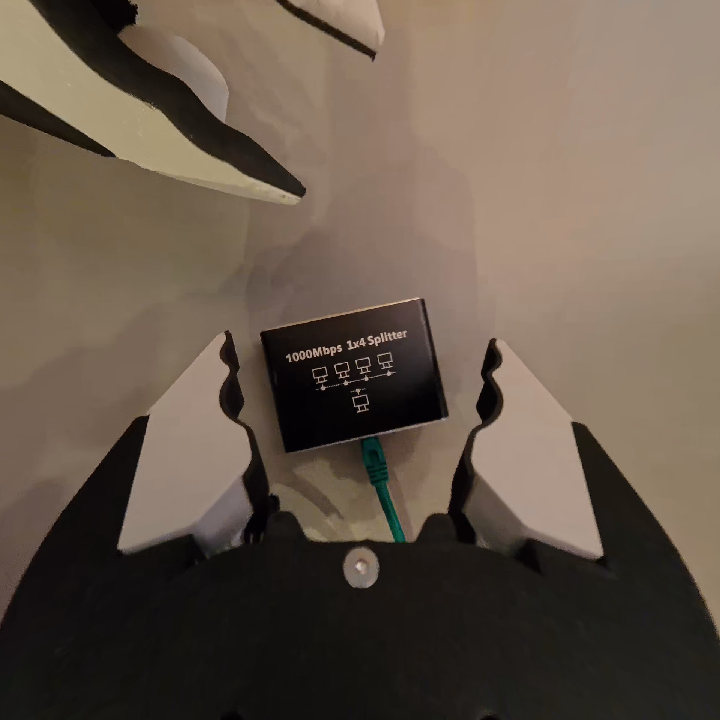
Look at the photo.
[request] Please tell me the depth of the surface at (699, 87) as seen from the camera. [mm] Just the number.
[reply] 180
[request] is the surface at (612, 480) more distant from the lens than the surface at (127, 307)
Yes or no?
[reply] No
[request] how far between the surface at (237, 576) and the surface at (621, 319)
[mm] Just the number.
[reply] 228
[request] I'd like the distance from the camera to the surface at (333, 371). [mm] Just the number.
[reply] 147
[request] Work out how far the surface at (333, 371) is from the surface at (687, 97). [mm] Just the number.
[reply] 266
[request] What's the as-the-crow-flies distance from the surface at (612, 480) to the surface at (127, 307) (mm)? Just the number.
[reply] 224
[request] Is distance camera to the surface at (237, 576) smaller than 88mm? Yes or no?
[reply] Yes
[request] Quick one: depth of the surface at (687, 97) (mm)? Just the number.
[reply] 180
